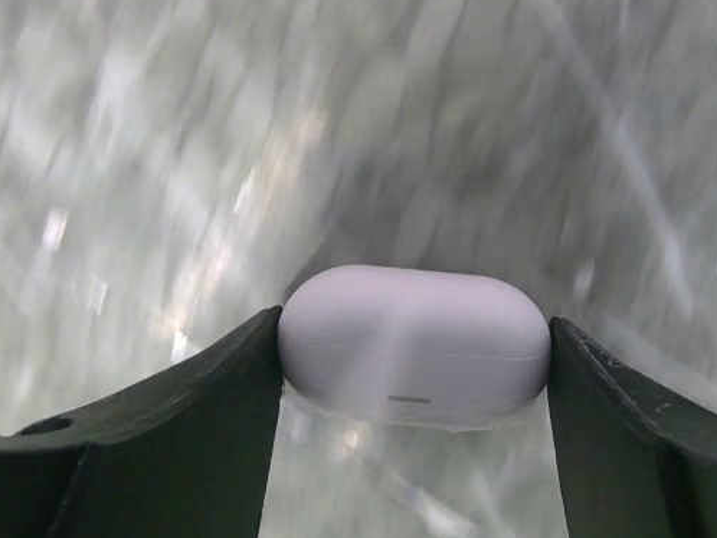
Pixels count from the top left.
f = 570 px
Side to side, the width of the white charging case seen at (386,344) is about 3.6 cm.
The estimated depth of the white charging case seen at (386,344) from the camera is 12.8 cm.
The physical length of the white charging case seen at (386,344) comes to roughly 6.3 cm.
